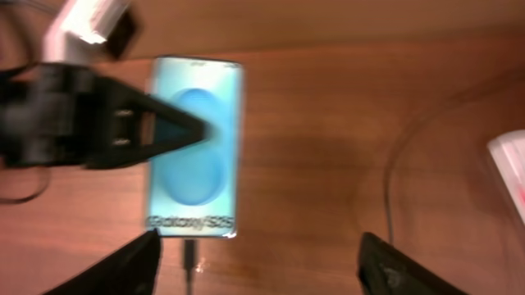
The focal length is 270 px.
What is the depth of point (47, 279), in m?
0.41
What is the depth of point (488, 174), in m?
0.35
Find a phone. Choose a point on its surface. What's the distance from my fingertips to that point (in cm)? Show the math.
Where the fingertips would meet: at (259, 244), depth: about 9.5 cm
Phone: at (198, 147), depth: about 20.6 cm
Forward = object depth - fingertip depth = 20.6 - 9.5 = 11.1 cm
Right of the fingertips: about -4.8 cm
Down from the fingertips: about -3.4 cm
Total distance = sqrt(forward^2 + right^2 + down^2) = sqrt(11.1^2 + (-4.8)^2 + (-3.4)^2) = 12.6 cm
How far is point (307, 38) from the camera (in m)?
0.48
